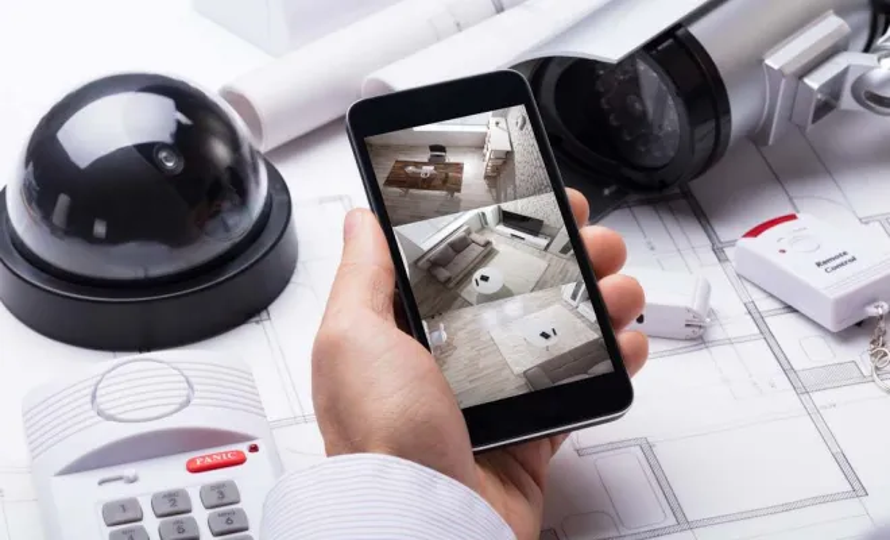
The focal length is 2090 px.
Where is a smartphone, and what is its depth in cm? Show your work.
Position in the image: (490, 257)
Edge pixels: (420, 89), (562, 429)
Size in pixels = sqrt((562 - 420)**2 + (429 - 89)**2) = 368 px
Actual size ~ 13.4 cm
Distance = focal length * actual size / size in pixels = 2090 * 13.4 / 368 = 76.1 cm
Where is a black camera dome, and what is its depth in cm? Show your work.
Position in the image: (136, 182)
Edge pixels: (7, 201), (263, 164)
Size in pixels = sqrt((263 - 7)**2 + (201 - 164)**2) = 259 px
Actual size ~ 10.3 cm
Distance = focal length * actual size / size in pixels = 2090 * 10.3 / 259 = 83.1 cm
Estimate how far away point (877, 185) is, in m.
0.92
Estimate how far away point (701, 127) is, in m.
0.86
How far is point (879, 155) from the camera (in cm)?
93.7
